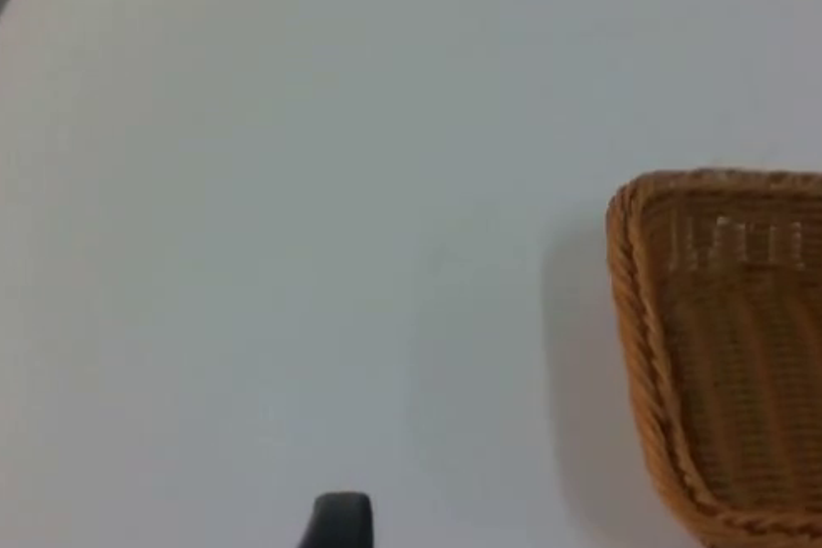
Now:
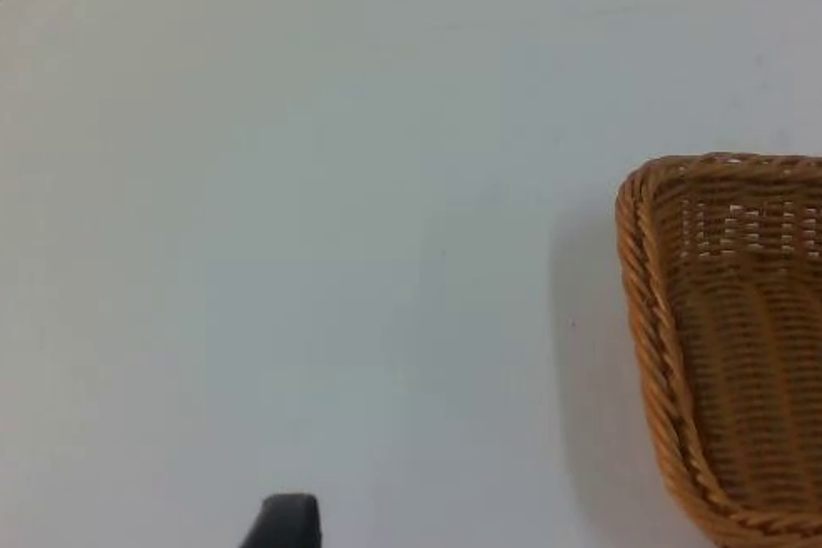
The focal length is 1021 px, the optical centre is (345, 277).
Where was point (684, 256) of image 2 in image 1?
[672, 267]
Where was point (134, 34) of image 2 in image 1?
[138, 48]
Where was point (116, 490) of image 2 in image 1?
[120, 490]
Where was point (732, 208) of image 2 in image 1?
[720, 221]
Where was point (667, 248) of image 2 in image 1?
[656, 259]
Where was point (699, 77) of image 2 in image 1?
[688, 94]
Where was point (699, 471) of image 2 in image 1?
[686, 473]
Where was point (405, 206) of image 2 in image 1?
[402, 217]
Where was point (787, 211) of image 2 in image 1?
[774, 225]
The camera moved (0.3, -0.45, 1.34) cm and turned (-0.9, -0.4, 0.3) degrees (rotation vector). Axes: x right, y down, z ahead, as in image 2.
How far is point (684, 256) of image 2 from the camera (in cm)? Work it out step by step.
In image 1: (672, 267)
Lens distortion: small
With the camera's turn undone = (672, 267) rotated by (0.9, 0.4, -0.3) degrees = (680, 249)
Disparity in y = 249 − 256 = -7 px, too small to triangulate
Depth by eye ≈ 50.0 cm
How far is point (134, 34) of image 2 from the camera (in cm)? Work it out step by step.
In image 1: (138, 48)
Lens distortion: small
With the camera's turn undone = (138, 48) rotated by (0.9, 0.4, -0.3) degrees = (143, 32)
Disparity in x = 143 − 134 = 9 px, too small to triangulate
Depth by eye ≈ 65.2 cm
